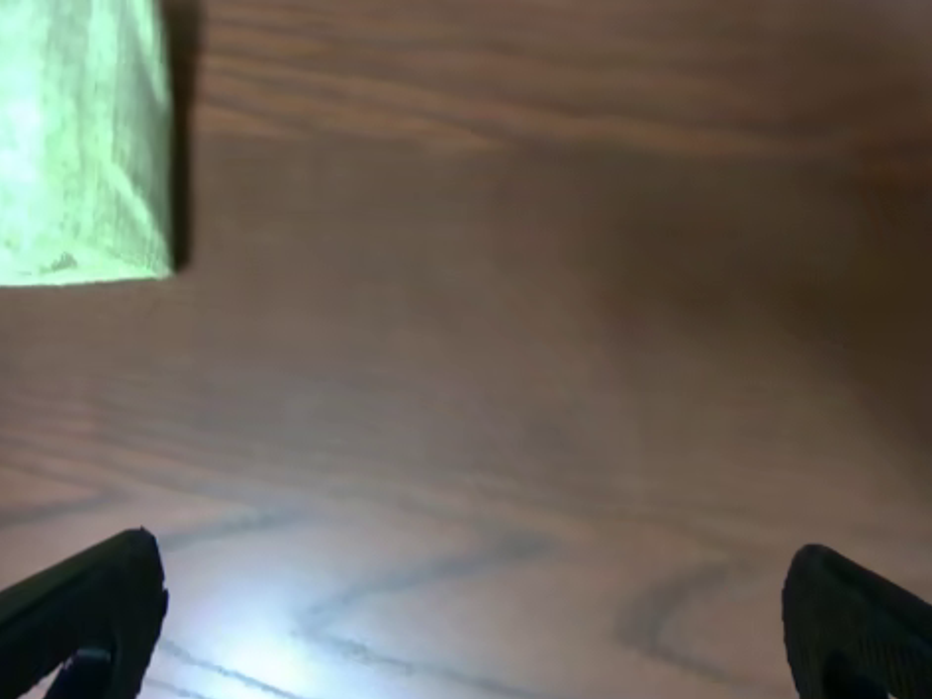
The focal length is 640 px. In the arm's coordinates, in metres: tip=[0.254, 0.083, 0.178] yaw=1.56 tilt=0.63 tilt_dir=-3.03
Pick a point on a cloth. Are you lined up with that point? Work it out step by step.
Cloth: pixel (6, 92)
Where the gripper would land if lowered vertically: (506, 518)
Offset right in the picture ~ -0.223 m
Offset up in the picture ~ 0.186 m
Picture right, in the arm's axes = (cos(yaw), sin(yaw)) = (cos(1.56), sin(1.56)) = (0.011, 1.000)
Picture up, in the arm's axes = (-sin(yaw), cos(yaw)) = (-1.000, 0.011)
Move = offset right * picture right + offset up * picture up = -0.223 * (0.011, 1.000) + 0.186 * (-1.000, 0.011) = (-0.188, -0.221) m
Goal = tip + move = (0.254, 0.083) + (-0.188, -0.221) = (0.066, -0.138) m
Length of the move = sqrt((-0.188)**2 + (-0.221)**2) = 0.290 m
Lined up (within 0.02 m)? 0.290 >= 0.02, so no
